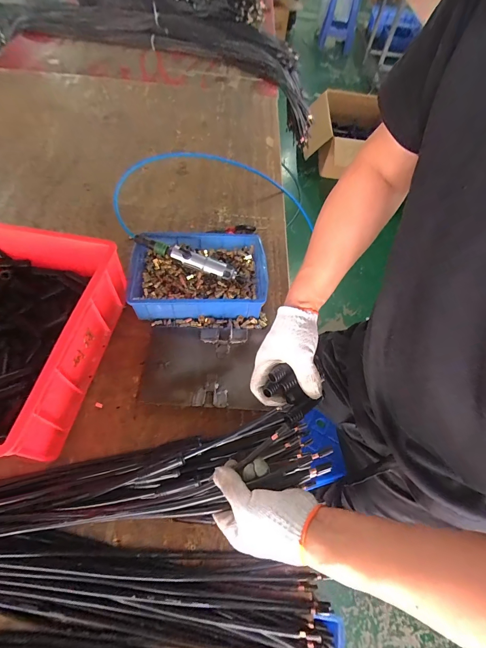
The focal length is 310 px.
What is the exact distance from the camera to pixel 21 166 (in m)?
0.987

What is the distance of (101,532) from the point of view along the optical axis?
1.574 feet

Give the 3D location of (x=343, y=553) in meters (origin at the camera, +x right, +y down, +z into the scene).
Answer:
(0.097, 0.223, 0.297)

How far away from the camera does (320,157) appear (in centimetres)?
220.2

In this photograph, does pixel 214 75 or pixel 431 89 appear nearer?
pixel 431 89

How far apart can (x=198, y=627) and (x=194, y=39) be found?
215.6 cm

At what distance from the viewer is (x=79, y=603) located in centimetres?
42.2

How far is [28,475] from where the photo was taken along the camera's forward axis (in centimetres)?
50.2

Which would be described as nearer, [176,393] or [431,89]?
[431,89]

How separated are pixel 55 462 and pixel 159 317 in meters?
0.328

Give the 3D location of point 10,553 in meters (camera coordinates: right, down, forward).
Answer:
(-0.332, 0.328, 0.436)

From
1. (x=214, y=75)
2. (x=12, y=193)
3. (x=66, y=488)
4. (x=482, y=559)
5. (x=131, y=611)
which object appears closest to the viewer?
(x=482, y=559)

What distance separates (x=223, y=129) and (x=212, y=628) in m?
1.326

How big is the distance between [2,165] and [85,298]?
82.0 cm

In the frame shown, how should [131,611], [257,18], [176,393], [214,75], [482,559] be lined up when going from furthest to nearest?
[257,18] > [214,75] > [176,393] > [131,611] > [482,559]

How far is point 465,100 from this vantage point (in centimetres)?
22.1

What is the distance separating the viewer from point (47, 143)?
1.113 m

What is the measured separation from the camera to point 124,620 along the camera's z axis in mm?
416

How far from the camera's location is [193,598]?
426mm

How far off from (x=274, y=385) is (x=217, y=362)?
23.1 cm

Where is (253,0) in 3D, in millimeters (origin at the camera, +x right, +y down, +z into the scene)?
(58, -1803, 1700)

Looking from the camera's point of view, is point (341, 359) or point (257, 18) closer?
point (341, 359)

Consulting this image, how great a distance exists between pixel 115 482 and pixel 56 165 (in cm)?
97.9
